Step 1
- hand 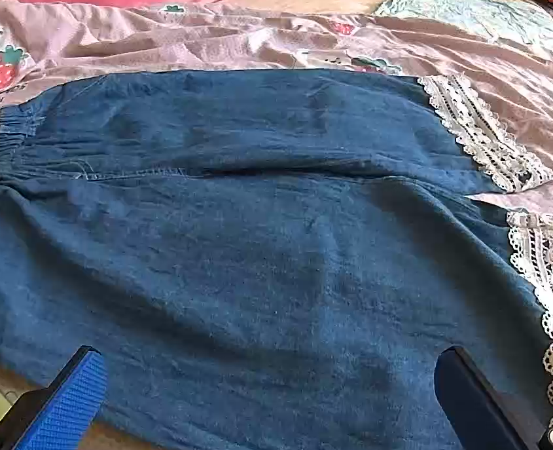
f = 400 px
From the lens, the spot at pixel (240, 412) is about 18 cm away.
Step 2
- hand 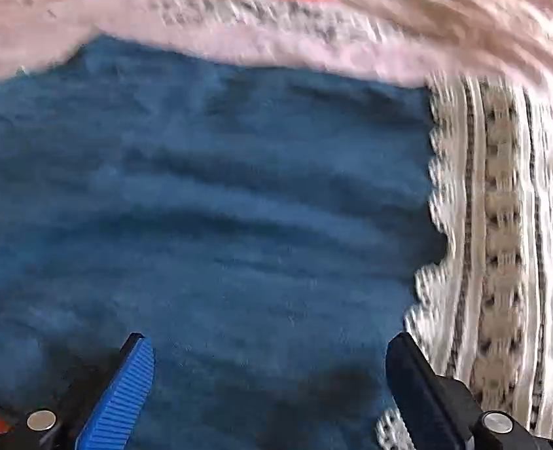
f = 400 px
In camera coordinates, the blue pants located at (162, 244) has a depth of 15 cm.
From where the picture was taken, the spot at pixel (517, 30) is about 29 cm away.
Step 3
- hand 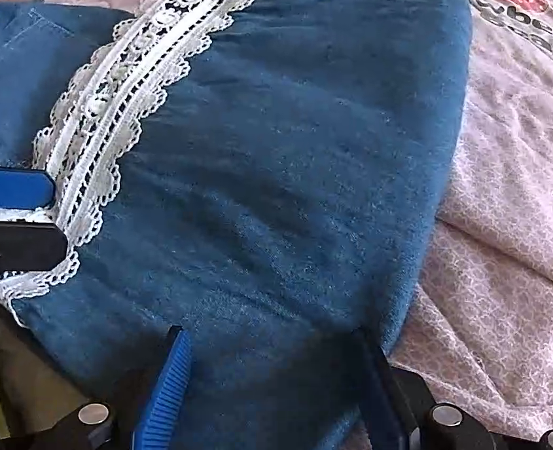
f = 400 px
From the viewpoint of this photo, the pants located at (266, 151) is 14 cm away.
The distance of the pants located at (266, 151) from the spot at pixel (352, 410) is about 9 cm.
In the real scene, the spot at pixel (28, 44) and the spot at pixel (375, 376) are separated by 27 cm, point to point.
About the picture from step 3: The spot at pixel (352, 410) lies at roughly 10 cm from the camera.
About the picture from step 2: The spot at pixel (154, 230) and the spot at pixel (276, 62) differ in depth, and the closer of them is the spot at pixel (154, 230).
